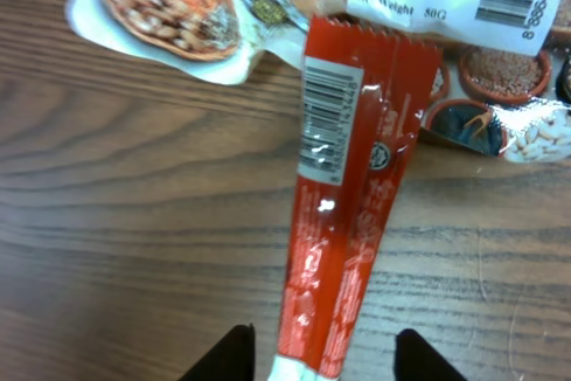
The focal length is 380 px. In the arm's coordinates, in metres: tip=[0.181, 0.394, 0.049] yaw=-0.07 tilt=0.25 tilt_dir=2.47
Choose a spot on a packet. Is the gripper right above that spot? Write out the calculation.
Packet: pixel (369, 69)
Going straight down, the gripper lands at: (350, 281)
Offset right in the image ≈ 0.006 m
Offset up in the image ≈ 0.067 m
Image right, in the arm's axes = (cos(yaw), sin(yaw)) = (cos(-0.07), sin(-0.07)) = (0.998, -0.070)
Image up, in the arm's axes = (-sin(yaw), cos(yaw)) = (0.070, 0.998)
Move = offset right · image right + offset up · image up = 0.006 · (0.998, -0.070) + 0.067 · (0.070, 0.998) = (0.011, 0.066) m
Target = tip + move = (0.181, 0.394) + (0.011, 0.066) = (0.192, 0.460) m
Length of the move = √(0.011² + 0.066²) = 0.067 m
Lined up (within 0.02 m)? 0.067 ≥ 0.02, so no
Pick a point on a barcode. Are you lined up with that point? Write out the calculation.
Barcode: pixel (333, 80)
Going straight down, the gripper lands at: (350, 281)
Offset right in the image ≈ -0.003 m
Offset up in the image ≈ 0.064 m
Image right, in the arm's axes = (cos(yaw), sin(yaw)) = (cos(-0.07), sin(-0.07)) = (0.998, -0.070)
Image up, in the arm's axes = (-sin(yaw), cos(yaw)) = (0.070, 0.998)
Move = offset right · image right + offset up · image up = -0.003 · (0.998, -0.070) + 0.064 · (0.070, 0.998) = (0.001, 0.064) m
Target = tip + move = (0.181, 0.394) + (0.001, 0.064) = (0.182, 0.458) m
Length of the move = √(0.001² + 0.064²) = 0.064 m
Lined up (within 0.02 m)? 0.064 ≥ 0.02, so no
